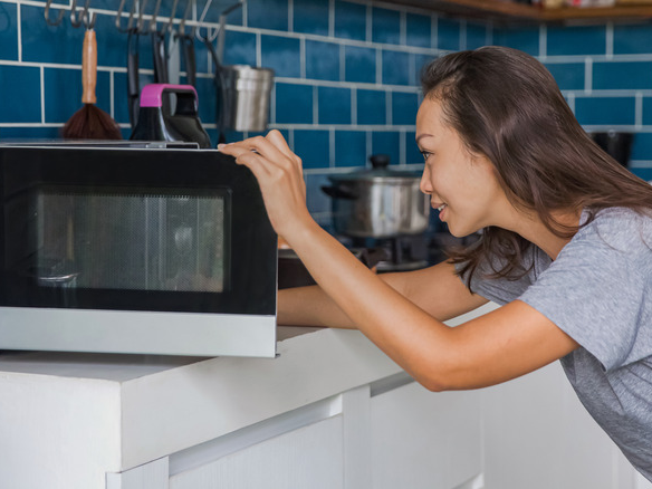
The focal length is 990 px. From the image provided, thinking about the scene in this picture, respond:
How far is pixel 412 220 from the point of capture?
2.25 meters

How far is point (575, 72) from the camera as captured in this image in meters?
3.13

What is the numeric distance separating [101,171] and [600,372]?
666 mm

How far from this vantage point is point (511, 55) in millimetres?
1212

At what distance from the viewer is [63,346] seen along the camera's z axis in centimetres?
117

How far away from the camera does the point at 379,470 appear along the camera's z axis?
5.07 ft

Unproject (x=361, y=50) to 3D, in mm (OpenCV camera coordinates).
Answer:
(91, -503, 2561)

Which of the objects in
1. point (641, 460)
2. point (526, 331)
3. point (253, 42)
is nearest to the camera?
point (526, 331)

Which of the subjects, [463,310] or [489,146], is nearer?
[489,146]

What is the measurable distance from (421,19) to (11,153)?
71.6 inches

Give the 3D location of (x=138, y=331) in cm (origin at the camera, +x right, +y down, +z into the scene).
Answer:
(-22, 10, 116)

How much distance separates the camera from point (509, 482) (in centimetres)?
246

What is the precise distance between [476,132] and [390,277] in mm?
421

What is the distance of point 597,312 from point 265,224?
0.38m

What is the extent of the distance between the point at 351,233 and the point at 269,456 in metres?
1.02

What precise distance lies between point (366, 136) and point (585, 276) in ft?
5.25

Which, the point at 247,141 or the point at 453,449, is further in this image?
the point at 453,449

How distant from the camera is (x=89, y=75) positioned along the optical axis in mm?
1647

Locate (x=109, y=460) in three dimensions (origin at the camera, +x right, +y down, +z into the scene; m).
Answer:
(-0.24, 0.24, 1.08)

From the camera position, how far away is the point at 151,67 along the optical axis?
6.19 feet

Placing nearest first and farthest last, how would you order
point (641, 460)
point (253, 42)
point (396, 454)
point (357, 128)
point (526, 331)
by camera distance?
point (526, 331) < point (641, 460) < point (396, 454) < point (253, 42) < point (357, 128)

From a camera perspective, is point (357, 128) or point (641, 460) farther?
point (357, 128)

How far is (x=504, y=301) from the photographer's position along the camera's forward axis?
147 centimetres
